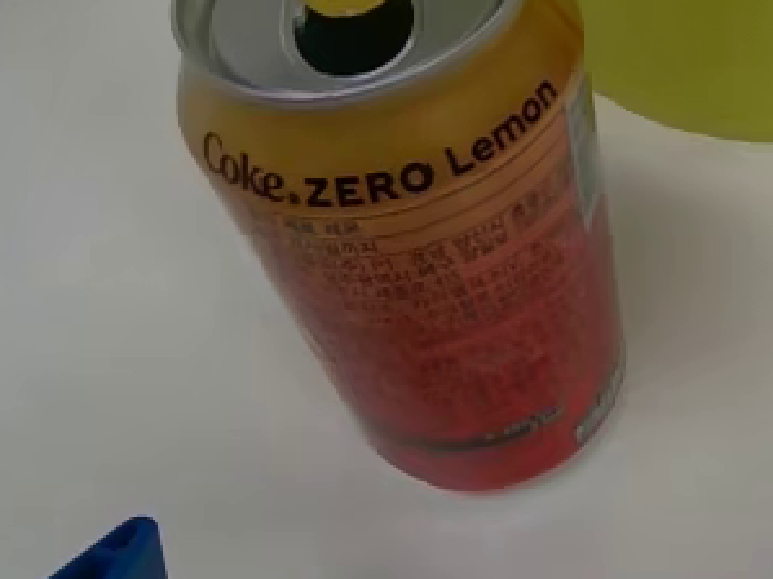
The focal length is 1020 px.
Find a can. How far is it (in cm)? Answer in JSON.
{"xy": [396, 107], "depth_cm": 13.8}
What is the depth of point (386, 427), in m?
0.20
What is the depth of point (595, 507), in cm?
22.2
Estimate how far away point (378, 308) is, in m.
0.16
